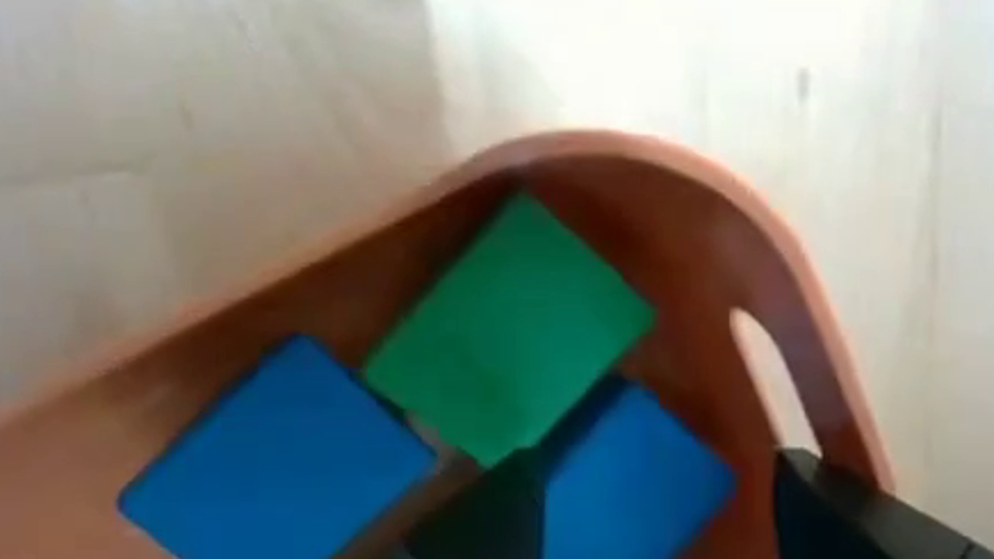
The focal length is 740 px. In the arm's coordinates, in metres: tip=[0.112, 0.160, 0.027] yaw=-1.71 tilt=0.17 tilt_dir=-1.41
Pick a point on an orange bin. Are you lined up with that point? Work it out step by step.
Orange bin: pixel (1, 541)
Going straight down, the gripper lands at: (640, 431)
Error right in the picture: about -0.109 m
Error up in the picture: about -0.019 m
Picture right, in the arm's axes = (cos(yaw), sin(yaw)) = (cos(-1.71), sin(-1.71)) = (-0.139, -0.990)
Picture up, in the arm's axes = (-sin(yaw), cos(yaw)) = (0.990, -0.139)
Move = error right * picture right + error up * picture up = -0.109 * (-0.139, -0.990) + (-0.019) * (0.990, -0.139) = (-0.004, 0.111) m
Target = tip + move = (0.112, 0.160) + (-0.004, 0.111) = (0.108, 0.271) m
Distance to move = sqrt((-0.004)^2 + 0.111^2) = 0.111 m
Lined up (within 0.02 m)? 0.111 >= 0.02, so no
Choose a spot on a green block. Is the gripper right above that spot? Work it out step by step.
Green block: pixel (527, 320)
Going straight down, the gripper lands at: (640, 431)
Error right in the picture: about -0.019 m
Error up in the picture: about 0.020 m
Picture right, in the arm's axes = (cos(yaw), sin(yaw)) = (cos(-1.71), sin(-1.71)) = (-0.139, -0.990)
Picture up, in the arm's axes = (-sin(yaw), cos(yaw)) = (0.990, -0.139)
Move = error right * picture right + error up * picture up = -0.019 * (-0.139, -0.990) + 0.020 * (0.990, -0.139) = (0.022, 0.016) m
Target = tip + move = (0.112, 0.160) + (0.022, 0.016) = (0.134, 0.176) m
Distance to move = sqrt(0.022^2 + 0.016^2) = 0.027 m
Lined up (within 0.02 m)? 0.027 >= 0.02, so no
